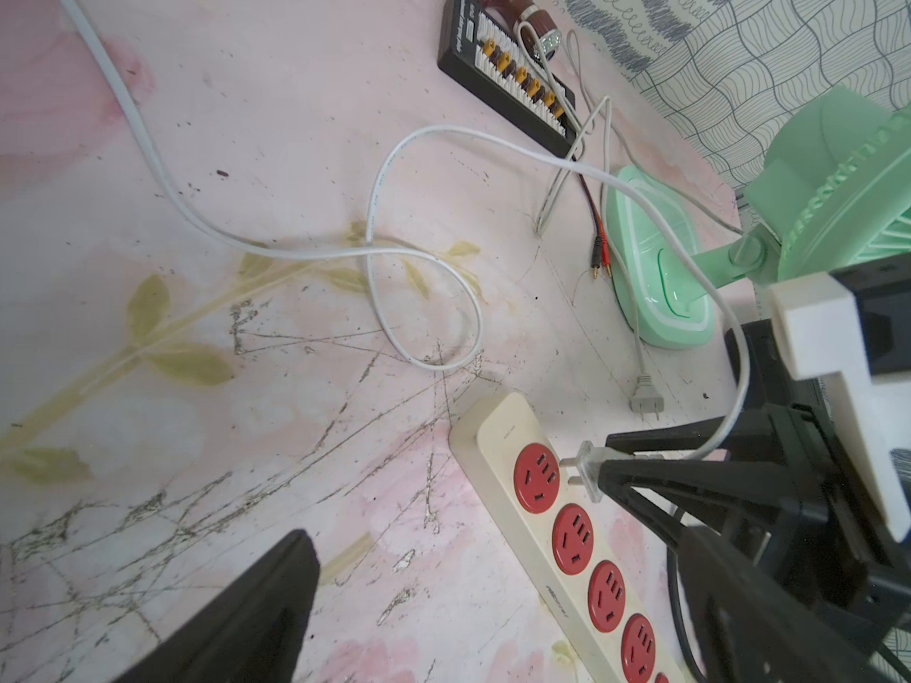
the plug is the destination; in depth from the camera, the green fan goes closer
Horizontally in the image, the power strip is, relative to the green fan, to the left.
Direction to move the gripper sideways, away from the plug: left.
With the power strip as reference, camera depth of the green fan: farther.
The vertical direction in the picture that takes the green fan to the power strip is down.
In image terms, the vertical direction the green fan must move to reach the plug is down.
